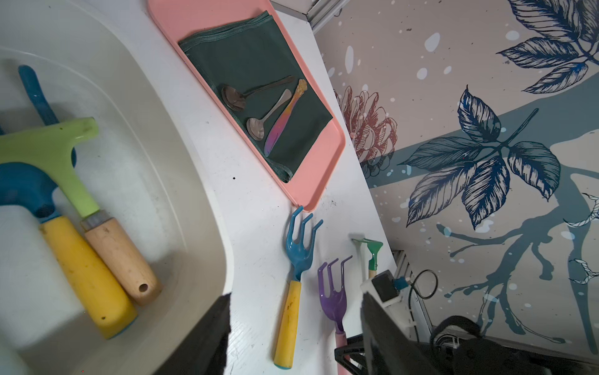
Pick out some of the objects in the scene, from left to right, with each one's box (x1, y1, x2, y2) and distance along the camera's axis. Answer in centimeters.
white plastic basin: [0, 0, 232, 374], 22.5 cm
blue trowel yellow handle: [40, 216, 137, 339], 16.9 cm
green tool wooden handle: [85, 218, 162, 306], 17.6 cm
pink tray: [148, 0, 345, 212], 29.2 cm
dark green cloth napkin: [179, 12, 332, 182], 36.4 cm
metal spoon: [221, 75, 295, 112], 31.9 cm
metal spoon: [246, 89, 292, 141], 33.9 cm
colorful butter knife: [264, 79, 308, 157], 37.6 cm
blue fork yellow handle: [274, 280, 301, 369], 28.3 cm

